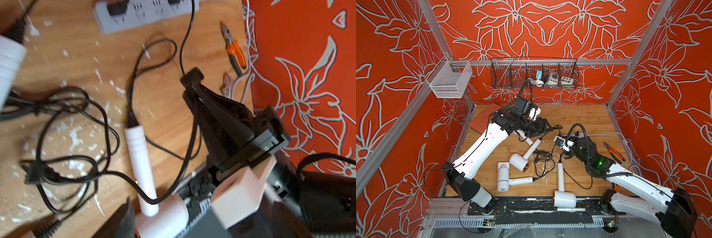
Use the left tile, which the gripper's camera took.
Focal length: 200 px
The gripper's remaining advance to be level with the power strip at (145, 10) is 13.1 inches.
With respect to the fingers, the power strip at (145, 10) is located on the left.
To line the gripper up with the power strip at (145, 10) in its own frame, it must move 2.5 inches up.
